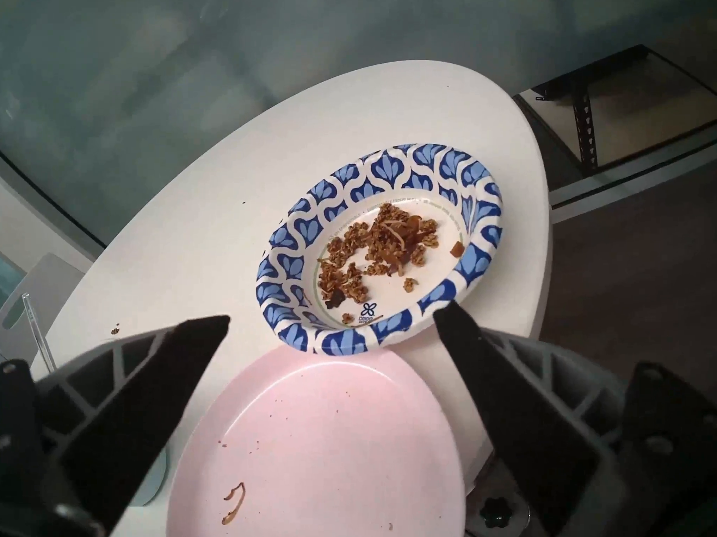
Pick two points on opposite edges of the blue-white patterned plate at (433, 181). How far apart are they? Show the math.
Actual size ≈ 16.8 cm
Edge pixels: (274, 331), (484, 166)
Size in pixels = √((484 − 274)² + (331 − 166)²) = 267 px
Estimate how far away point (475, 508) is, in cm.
59.1
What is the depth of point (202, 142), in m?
0.999
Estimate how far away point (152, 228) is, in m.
0.665
